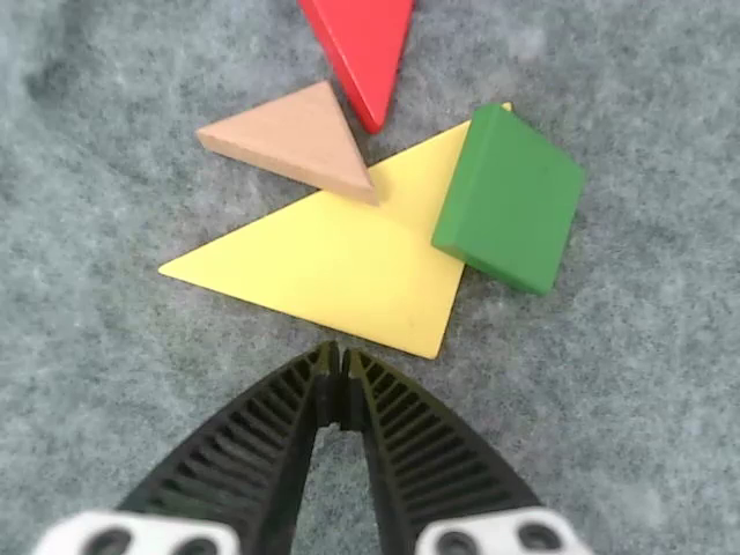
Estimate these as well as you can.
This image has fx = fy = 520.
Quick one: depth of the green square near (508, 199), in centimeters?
Maybe 12.4 centimeters.
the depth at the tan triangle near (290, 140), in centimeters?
12.2 centimeters or so.
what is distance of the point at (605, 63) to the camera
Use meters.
It's 0.138 meters away.
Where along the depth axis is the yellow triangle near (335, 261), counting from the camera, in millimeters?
Approximately 127 millimeters.
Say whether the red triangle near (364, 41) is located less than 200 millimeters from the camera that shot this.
Yes.
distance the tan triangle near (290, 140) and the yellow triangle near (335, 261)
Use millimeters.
About 30 millimeters, straight-line.
